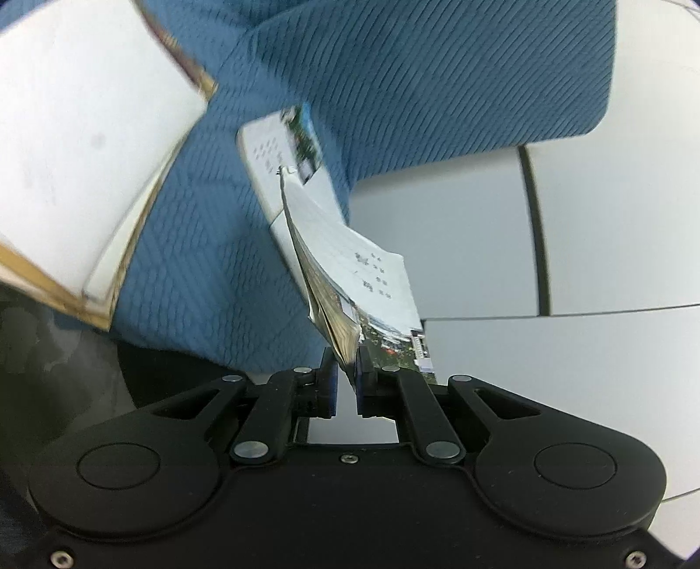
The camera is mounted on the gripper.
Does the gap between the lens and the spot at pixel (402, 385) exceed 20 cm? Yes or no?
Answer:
No.
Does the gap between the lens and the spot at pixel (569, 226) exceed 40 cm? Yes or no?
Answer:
Yes.
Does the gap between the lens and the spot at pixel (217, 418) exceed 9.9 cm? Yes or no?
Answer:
No.
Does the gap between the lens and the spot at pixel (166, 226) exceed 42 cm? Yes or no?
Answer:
No.
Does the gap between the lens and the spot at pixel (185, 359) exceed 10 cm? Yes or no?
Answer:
Yes.
